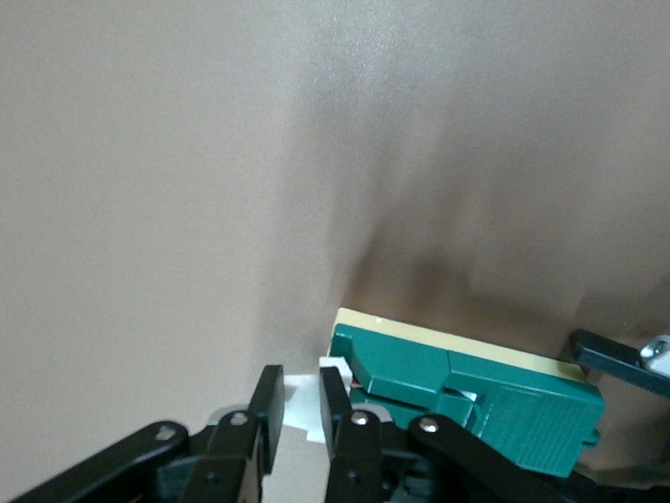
the spot at x=156, y=337 camera depth ... 8.5 inches
the spot at x=571, y=225 depth from viewpoint ... 6.7 inches
depth of the spot at x=56, y=237 ... 8.1 inches
distance from the spot at x=571, y=225 to the spot at x=151, y=107 ... 7.5 inches
depth to the spot at x=644, y=349 ... 6.0 inches
direct distance the spot at x=56, y=237–the spot at x=110, y=436 ... 4.9 inches
